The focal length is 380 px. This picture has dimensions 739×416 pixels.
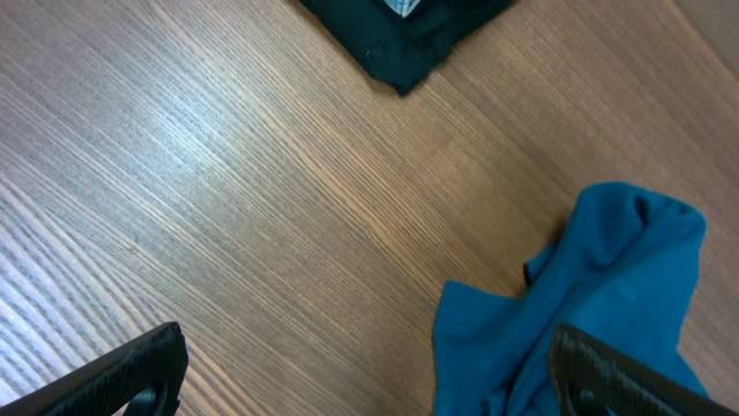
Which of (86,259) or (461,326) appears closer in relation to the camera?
(86,259)

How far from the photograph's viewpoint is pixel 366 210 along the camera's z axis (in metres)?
0.260

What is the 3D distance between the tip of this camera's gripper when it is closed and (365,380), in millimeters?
170

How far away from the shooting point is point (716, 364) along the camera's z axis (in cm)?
32.6

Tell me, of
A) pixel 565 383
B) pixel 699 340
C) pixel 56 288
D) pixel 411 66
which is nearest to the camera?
pixel 565 383

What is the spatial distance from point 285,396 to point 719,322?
14.96 inches

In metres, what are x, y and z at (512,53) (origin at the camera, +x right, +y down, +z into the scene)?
(0.117, -0.128, 0.308)

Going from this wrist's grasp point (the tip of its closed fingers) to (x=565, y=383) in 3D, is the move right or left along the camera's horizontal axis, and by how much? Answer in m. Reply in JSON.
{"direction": "right", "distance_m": 0.047}

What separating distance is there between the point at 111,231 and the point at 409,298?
19.0 centimetres

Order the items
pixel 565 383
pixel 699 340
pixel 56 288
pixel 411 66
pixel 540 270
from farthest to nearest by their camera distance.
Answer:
pixel 699 340
pixel 540 270
pixel 411 66
pixel 56 288
pixel 565 383

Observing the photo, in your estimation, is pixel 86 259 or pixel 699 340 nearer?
pixel 86 259

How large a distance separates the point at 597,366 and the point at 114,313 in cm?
23.9

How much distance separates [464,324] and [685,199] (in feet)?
0.825

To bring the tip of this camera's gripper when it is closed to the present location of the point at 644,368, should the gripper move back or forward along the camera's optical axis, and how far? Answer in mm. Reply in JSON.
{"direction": "back", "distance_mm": 26}

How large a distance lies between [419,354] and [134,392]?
0.209m

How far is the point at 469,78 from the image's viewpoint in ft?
0.966

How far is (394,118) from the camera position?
10.75 inches

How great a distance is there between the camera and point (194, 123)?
237 mm

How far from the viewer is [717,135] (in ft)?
1.179

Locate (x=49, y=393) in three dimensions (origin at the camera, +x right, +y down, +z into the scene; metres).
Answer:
(-0.052, 0.030, 0.060)

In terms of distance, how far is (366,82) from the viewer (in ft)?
0.889

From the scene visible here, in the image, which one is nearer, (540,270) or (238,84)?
(238,84)

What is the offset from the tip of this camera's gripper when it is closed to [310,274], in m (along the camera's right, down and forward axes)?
(-0.038, 0.009, 0.149)

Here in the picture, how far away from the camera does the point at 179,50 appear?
0.786 ft

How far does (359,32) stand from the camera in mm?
250

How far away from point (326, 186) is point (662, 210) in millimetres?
231

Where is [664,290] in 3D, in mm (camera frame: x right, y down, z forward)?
(197, 55, 248)
